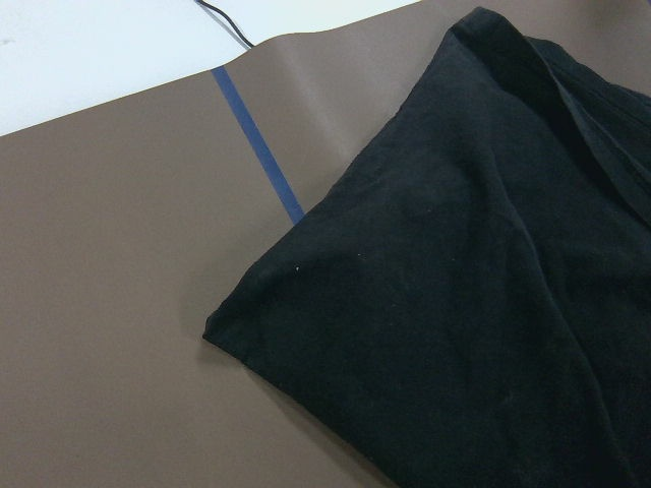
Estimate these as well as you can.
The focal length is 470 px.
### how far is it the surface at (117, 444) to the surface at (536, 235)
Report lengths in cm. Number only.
29.1

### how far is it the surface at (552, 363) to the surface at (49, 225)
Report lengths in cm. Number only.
32.9

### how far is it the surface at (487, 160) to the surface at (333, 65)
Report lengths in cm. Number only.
13.9

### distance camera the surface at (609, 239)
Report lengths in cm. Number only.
32.8

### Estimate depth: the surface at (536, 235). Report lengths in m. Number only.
0.324

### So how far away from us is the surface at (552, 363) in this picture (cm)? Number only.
29.8

